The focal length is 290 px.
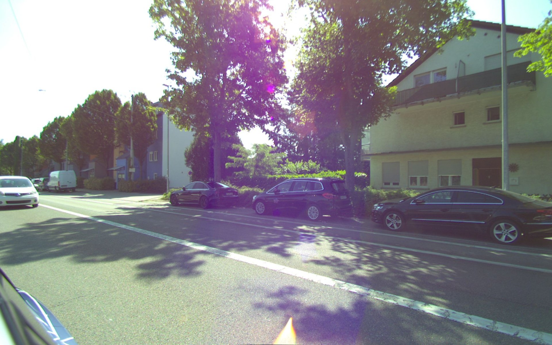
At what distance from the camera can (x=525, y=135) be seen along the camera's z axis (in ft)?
46.9

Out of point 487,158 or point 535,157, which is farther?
point 487,158

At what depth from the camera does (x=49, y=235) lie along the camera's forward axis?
728cm

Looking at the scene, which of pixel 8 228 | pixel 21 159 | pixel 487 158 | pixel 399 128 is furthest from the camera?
pixel 21 159

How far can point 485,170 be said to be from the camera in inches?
612

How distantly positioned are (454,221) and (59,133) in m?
62.8

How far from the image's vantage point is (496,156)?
49.7ft

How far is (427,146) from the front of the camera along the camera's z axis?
17.8 m

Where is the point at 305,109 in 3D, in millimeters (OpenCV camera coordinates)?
(1555, -2758, 13186)

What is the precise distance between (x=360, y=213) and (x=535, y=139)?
10.00 meters

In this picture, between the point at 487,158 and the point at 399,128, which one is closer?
the point at 487,158

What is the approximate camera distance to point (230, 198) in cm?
1532

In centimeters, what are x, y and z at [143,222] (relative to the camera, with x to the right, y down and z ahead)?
(-420, 164, 937)

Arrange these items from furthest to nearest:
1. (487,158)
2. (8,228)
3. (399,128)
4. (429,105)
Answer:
1. (399,128)
2. (429,105)
3. (487,158)
4. (8,228)

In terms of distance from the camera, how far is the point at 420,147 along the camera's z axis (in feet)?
59.5

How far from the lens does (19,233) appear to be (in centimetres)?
768

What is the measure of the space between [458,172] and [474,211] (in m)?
10.7

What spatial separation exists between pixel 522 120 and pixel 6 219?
75.3ft

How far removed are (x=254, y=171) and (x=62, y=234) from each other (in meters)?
17.8

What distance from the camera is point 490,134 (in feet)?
50.5

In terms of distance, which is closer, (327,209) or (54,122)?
(327,209)

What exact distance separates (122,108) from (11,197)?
20.2 meters

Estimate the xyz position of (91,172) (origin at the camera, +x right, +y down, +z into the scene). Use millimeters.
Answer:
(-27593, 105, 43842)
